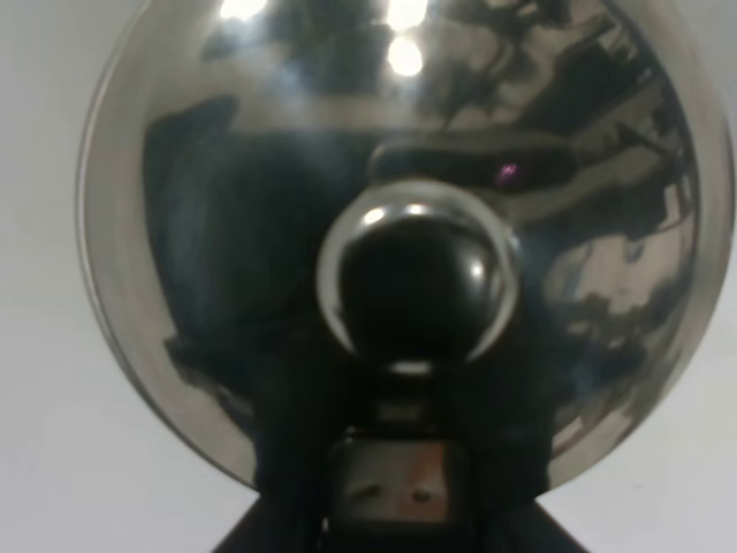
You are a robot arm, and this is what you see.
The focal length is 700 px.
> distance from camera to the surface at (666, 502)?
Somewhere near 11 in.
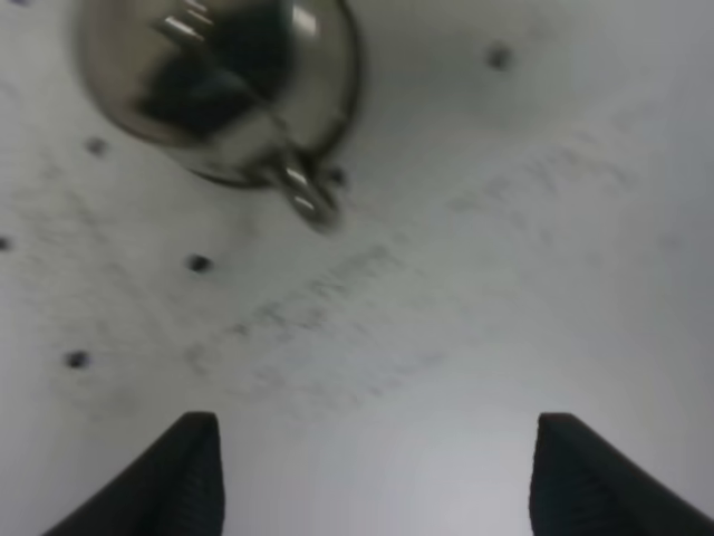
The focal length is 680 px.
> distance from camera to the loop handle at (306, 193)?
Somewhere near 11 in.
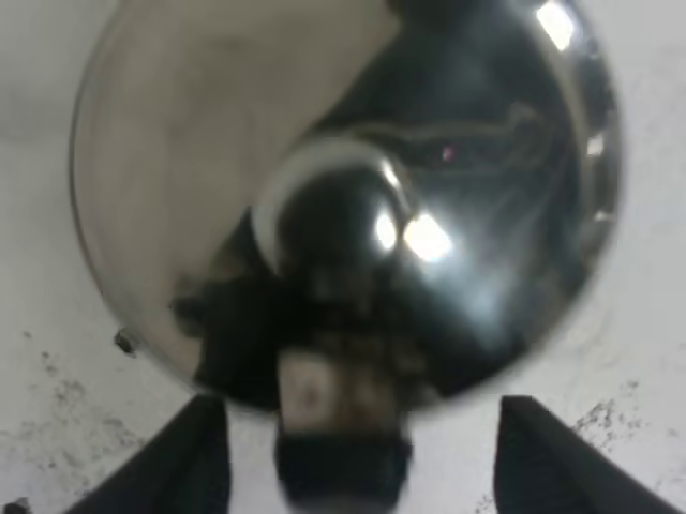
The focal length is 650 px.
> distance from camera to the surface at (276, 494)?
Somewhere near 7 in.
